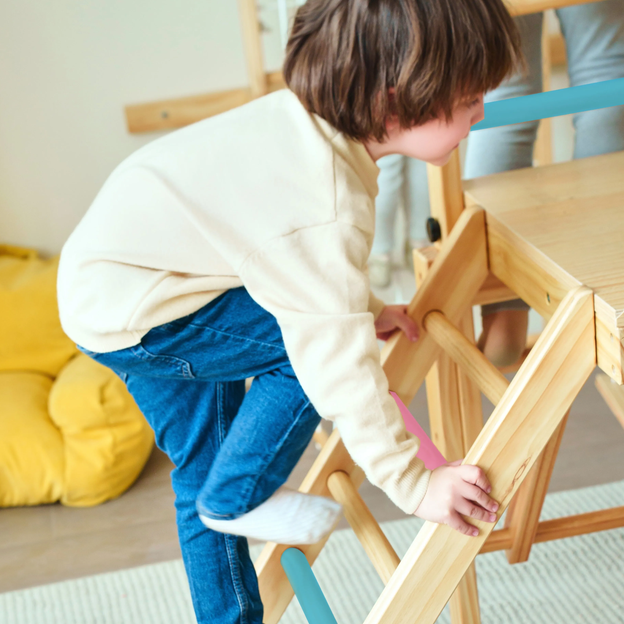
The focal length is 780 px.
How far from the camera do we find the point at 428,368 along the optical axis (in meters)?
1.01

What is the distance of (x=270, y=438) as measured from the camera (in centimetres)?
79

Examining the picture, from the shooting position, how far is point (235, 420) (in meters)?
0.81

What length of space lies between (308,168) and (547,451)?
21.3 inches

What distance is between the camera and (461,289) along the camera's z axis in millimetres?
992

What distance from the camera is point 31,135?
2082mm

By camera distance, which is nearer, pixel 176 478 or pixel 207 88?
pixel 176 478

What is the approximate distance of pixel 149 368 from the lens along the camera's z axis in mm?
791

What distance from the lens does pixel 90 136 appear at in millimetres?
2099

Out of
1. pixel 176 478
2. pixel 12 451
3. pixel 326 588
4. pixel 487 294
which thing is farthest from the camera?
pixel 12 451

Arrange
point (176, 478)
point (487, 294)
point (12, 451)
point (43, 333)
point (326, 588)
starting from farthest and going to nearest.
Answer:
point (43, 333)
point (12, 451)
point (326, 588)
point (487, 294)
point (176, 478)

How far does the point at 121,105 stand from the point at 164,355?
1.48 meters

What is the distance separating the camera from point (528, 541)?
1.12 meters

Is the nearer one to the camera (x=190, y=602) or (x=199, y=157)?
(x=199, y=157)

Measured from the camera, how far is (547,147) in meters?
2.04

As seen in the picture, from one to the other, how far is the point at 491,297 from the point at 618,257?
1.21 feet

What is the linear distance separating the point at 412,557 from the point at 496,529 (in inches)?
26.9

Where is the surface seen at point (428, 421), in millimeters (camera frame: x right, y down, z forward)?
(284, 266, 1897)

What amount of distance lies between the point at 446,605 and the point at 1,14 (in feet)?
5.96

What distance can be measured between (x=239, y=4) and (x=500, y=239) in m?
1.20

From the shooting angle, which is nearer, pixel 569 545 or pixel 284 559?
pixel 284 559

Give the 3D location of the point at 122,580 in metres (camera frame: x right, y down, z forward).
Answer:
(-0.35, 0.49, 1.42)

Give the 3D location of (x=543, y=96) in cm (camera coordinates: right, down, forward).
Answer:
(28, -26, 93)
